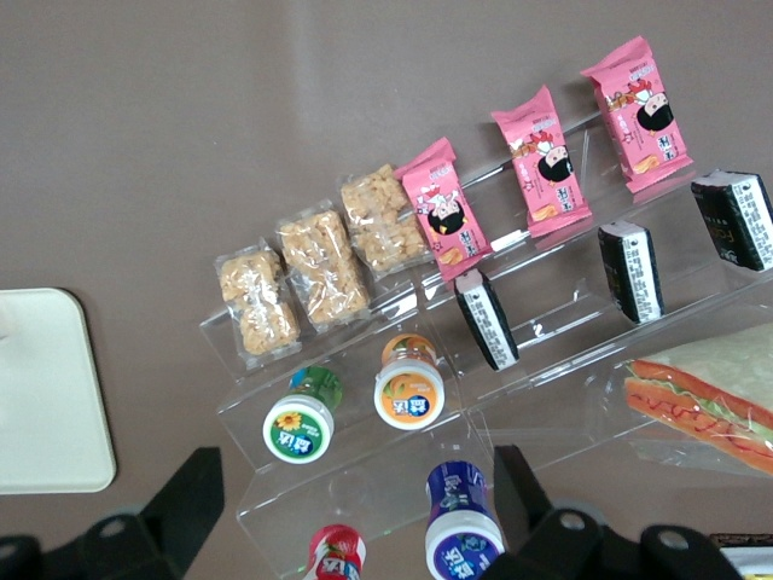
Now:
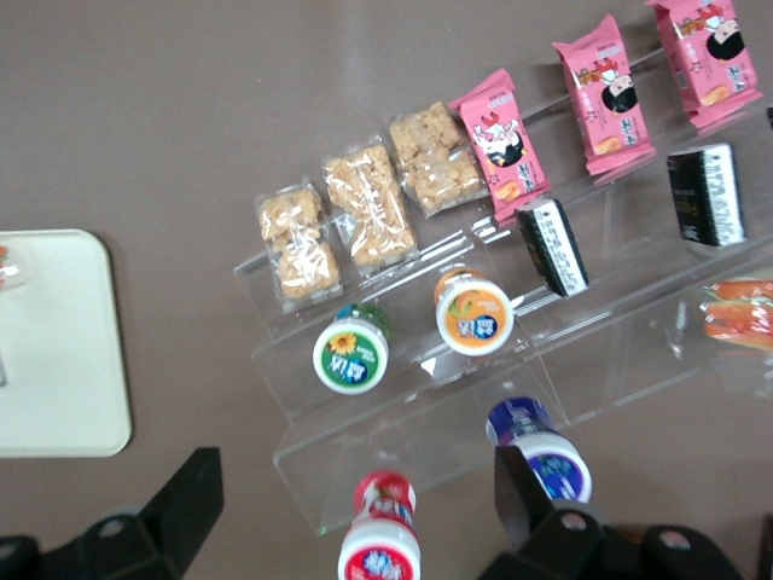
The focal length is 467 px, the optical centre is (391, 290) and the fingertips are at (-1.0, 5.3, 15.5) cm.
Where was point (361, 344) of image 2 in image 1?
[305, 422]
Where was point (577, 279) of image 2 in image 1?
[507, 355]
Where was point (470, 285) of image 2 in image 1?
[403, 369]
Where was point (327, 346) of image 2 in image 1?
[275, 423]
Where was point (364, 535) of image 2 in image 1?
out of view
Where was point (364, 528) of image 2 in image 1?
out of view
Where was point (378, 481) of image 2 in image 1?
[329, 537]
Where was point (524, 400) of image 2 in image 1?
[460, 465]
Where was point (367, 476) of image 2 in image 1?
[321, 531]
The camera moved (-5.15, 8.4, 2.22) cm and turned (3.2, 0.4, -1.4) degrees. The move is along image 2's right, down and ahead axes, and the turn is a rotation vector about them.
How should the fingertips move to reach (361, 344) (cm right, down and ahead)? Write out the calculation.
Match in image 1: (305, 422)
Lens distortion: small
Corrected for the turn = (305, 422) rotated by (-3.2, -0.4, 1.4) degrees = (297, 449)
Disparity in y = 449 - 344 = 105 px
Pixels from centre = 449 - 290 = 159 px
Depth = (focal length × move down - pixels from centre × move ahead) / disparity = (467 × 8.4 - 159 × 2.22) / 105 = (3922.8 - 352.98) / 105 = 3569.82 / 105 = 34.0 cm
Right of the camera = (x - centre x) × depth / focal length = (361 - 391) × 34.0 / 467 = -2.2 cm
Down from the camera = (y - centre y) × depth / focal length = (344 - 290) × 34.0 / 467 = 3.9 cm
Offset = (right, down, depth) - fingertips = (-2.2, 3.9, 34.0) - (-1.0, 5.3, 15.5) = (-1.2, -1.4, 18.5) cm
Between the fingers? no
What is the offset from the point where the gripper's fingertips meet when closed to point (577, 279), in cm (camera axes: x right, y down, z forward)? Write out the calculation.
Match in image 1: (507, 355)
Lens distortion: small
Corrected for the turn = (507, 355) rotated by (-3.2, -0.4, 1.4) degrees = (503, 384)
Disparity in y = 384 - 279 = 105 px
Pixels from centre = 384 - 290 = 94 px
Depth = (focal length × move down - pixels from centre × move ahead) / disparity = (467 × 8.4 - 94 × 2.22) / 105 = (3922.8 - 208.68) / 105 = 3714.12 / 105 = 35.4 cm
Right of the camera = (x - centre x) × depth / focal length = (577 - 391) × 35.4 / 467 = 14.1 cm
Down from the camera = (y - centre y) × depth / focal length = (279 - 290) × 35.4 / 467 = -0.8 cm
Offset = (right, down, depth) - fingertips = (14.1, -0.8, 35.4) - (-1.0, 5.3, 15.5) = (15.1, -6.1, 19.9) cm
Between the fingers? no
